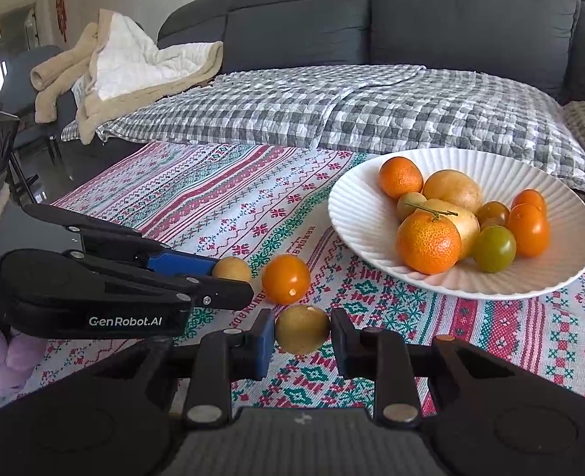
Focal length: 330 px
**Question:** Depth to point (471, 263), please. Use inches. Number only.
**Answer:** 8

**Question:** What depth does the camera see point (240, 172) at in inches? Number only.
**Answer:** 17

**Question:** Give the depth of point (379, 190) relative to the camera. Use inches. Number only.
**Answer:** 11

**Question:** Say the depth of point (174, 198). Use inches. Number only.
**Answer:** 15

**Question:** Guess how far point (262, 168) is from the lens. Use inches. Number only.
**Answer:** 16

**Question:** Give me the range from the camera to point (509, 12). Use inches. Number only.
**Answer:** 21

